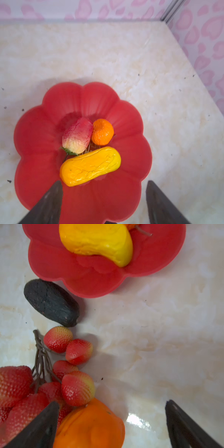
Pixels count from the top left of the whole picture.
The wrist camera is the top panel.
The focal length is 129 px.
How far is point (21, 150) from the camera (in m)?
0.199
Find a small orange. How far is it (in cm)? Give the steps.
Position in the image: (102, 131)
Opposite edges: (93, 130), (113, 134)
Apparent size = √((113 - 93)² + (134 - 130)²) = 20 px
Actual size ≈ 4.3 cm
Distance = focal length · actual size / apparent size = 129 · 4.3 / 20 = 27.7 cm
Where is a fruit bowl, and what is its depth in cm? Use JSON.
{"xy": [27, 127], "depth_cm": 21.5}
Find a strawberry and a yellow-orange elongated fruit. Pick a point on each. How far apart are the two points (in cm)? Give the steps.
Strawberry: at (77, 136), depth ≈ 23.6 cm
Yellow-orange elongated fruit: at (90, 166), depth ≈ 22.9 cm
Offset across the image ≈ 5.5 cm
Depth offset = 23.6 - 22.9 = 0.7 cm
Total distance = √(offset across the image² + depth offset²) = √(5.5² + 0.7²) = 5.5 cm
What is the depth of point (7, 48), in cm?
29.7
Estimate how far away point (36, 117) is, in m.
0.227
